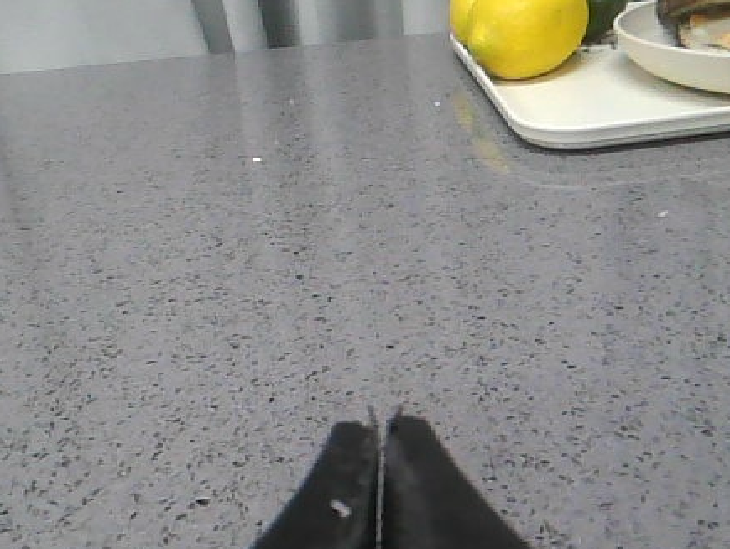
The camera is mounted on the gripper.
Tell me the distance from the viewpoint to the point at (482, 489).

It's 20.2 cm away.

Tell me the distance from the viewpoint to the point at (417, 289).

It's 29.3 cm away.

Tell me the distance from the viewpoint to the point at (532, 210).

It's 34.2 cm away.

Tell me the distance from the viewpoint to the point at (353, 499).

It's 9.7 cm away.

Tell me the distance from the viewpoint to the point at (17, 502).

It's 21.7 cm away.

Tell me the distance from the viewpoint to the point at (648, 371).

It's 23.3 cm away.

